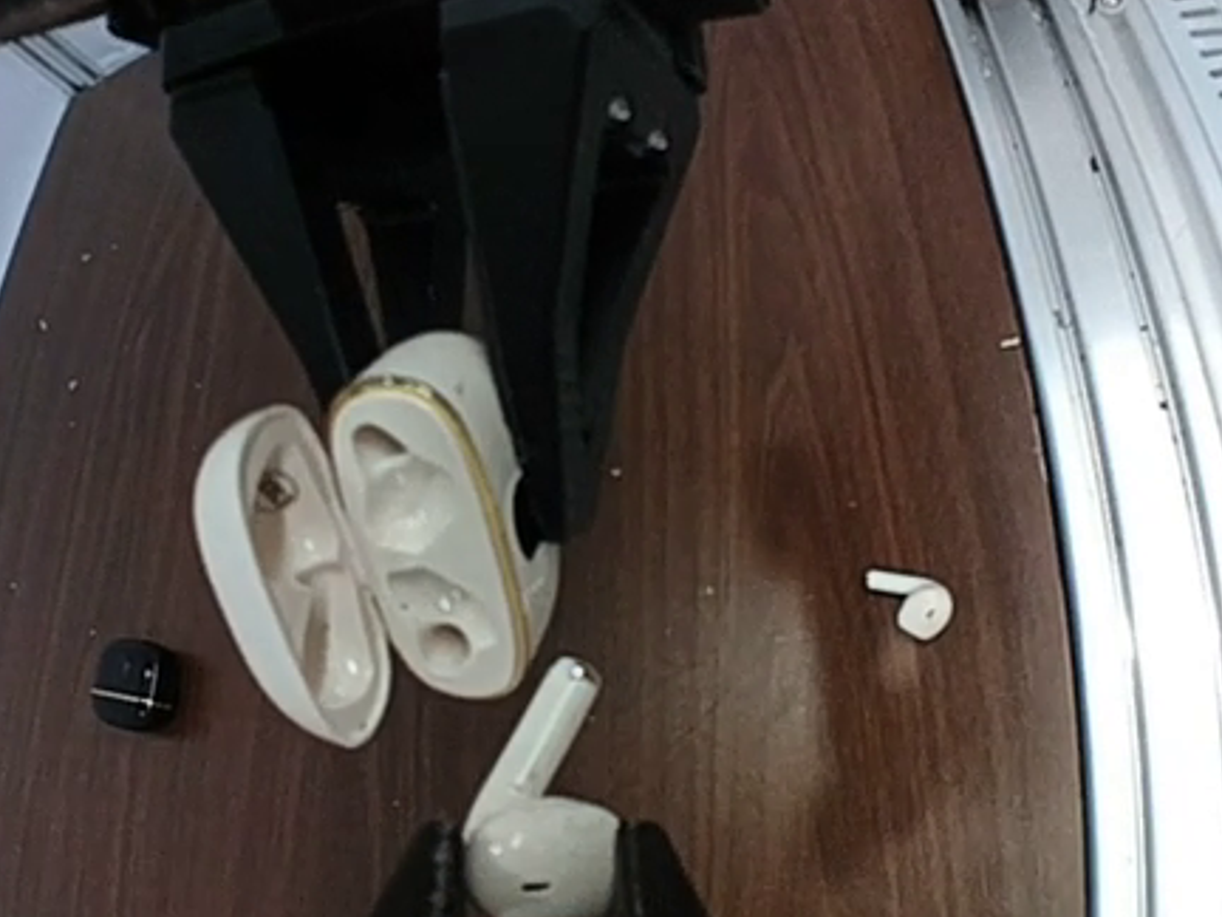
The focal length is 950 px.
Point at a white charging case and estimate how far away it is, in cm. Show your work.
Location: (363, 553)
Edges: (222, 604), (513, 496)
Size in the image = √((513 - 222)² + (604 - 496)²) = 310 px
Actual size ≈ 4.2 cm
Depth = focal length × actual size / size in the image = 950 × 4.2 / 310 = 12.9 cm
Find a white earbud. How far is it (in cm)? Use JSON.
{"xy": [538, 850], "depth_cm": 8.8}
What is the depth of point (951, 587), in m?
0.280
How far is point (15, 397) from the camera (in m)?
0.616
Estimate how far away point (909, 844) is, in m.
0.251
